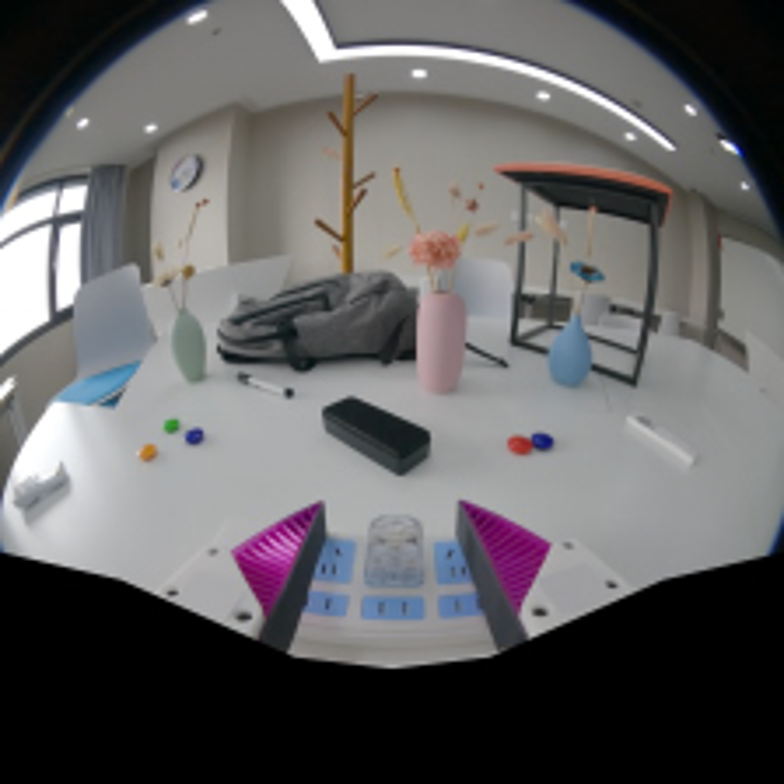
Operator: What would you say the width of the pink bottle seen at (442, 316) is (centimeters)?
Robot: approx. 7.0 centimeters
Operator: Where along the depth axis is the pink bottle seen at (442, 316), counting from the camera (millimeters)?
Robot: approx. 434 millimeters
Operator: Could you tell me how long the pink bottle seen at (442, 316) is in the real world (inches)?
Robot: approx. 5.7 inches
